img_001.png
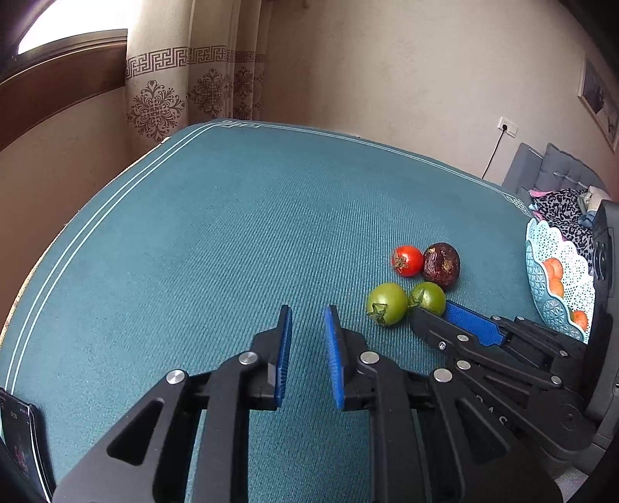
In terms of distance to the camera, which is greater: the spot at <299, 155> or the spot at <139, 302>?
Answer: spot at <299, 155>
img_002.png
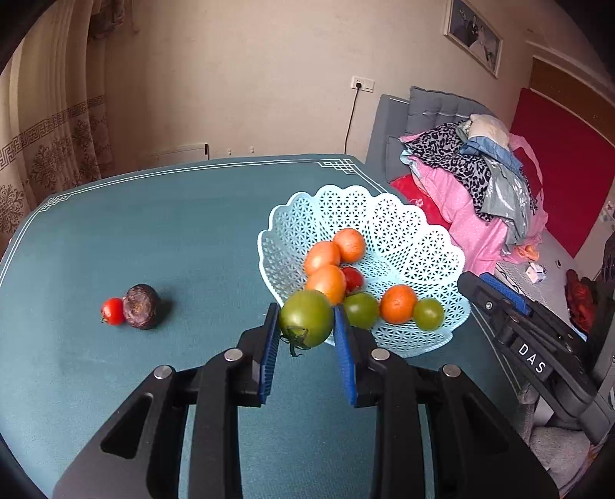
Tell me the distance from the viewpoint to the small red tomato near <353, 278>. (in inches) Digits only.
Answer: 8.8
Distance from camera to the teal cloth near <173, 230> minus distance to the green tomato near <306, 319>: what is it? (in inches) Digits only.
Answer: 6.7
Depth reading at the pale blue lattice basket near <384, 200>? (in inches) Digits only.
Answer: 11.6
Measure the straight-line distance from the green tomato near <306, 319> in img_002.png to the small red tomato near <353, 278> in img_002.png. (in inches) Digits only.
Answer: 4.9
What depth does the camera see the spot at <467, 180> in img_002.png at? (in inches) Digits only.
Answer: 38.2
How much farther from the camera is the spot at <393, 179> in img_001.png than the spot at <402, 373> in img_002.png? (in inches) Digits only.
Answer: 9.9
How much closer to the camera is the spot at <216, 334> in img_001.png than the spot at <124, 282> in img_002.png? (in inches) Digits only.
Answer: 2.8
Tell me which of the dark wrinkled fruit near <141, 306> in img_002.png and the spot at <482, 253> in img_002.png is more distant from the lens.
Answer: spot at <482, 253> in img_002.png
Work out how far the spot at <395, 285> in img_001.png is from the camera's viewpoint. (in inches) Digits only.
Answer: 6.1
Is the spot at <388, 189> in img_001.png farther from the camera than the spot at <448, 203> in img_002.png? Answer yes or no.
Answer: No.
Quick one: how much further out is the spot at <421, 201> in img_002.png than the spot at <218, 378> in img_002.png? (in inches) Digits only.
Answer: 48.6
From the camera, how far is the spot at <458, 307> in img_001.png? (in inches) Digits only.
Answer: 5.7
